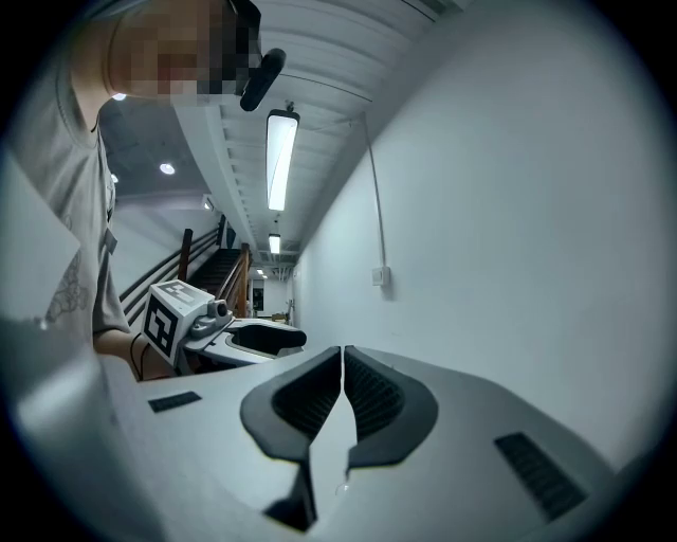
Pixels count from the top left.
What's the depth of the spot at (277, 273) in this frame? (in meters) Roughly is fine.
Roughly 4.94m.
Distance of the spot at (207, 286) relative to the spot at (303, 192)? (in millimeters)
Roughly 3229mm.
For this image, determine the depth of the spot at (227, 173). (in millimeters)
Roughly 1325mm.
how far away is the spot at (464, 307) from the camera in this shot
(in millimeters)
Roughly 387mm.
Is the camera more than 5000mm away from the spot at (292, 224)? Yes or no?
No.
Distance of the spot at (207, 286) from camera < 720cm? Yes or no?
Yes.
